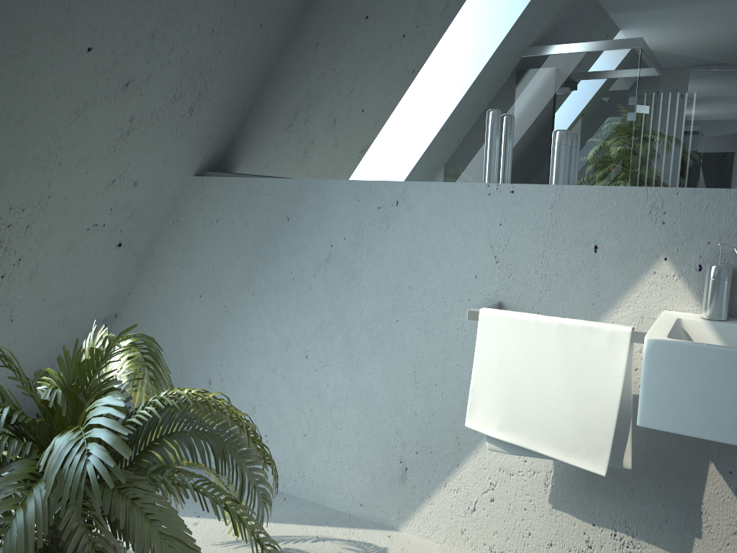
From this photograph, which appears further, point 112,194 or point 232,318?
point 232,318

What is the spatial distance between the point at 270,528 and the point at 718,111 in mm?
1934

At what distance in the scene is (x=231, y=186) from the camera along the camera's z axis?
98.0 inches

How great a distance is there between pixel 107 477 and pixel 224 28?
1.57 metres

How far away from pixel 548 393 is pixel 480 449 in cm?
44

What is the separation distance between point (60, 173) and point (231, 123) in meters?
0.69

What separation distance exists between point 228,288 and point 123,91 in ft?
2.78

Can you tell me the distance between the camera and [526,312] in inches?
69.4

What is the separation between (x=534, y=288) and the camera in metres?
1.92

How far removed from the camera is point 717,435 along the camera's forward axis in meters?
1.35

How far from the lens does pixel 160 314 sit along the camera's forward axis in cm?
277

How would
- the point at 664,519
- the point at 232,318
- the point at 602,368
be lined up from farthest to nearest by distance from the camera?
the point at 232,318 → the point at 664,519 → the point at 602,368

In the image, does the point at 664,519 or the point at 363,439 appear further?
the point at 363,439

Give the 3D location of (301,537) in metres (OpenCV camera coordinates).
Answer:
(-0.23, 0.90, 2.20)

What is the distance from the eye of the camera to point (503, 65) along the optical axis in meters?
2.02

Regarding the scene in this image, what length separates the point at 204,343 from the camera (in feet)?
8.71

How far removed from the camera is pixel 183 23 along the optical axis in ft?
6.64

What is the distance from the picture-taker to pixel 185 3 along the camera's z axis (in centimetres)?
198

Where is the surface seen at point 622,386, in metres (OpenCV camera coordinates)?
(0.65, 0.28, 1.63)

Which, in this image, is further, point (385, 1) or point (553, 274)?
point (385, 1)

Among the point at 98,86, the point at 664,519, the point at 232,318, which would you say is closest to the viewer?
the point at 664,519

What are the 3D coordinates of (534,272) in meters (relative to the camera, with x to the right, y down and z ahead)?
(0.50, -0.01, 1.92)

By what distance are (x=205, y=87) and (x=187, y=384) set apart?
1236 mm
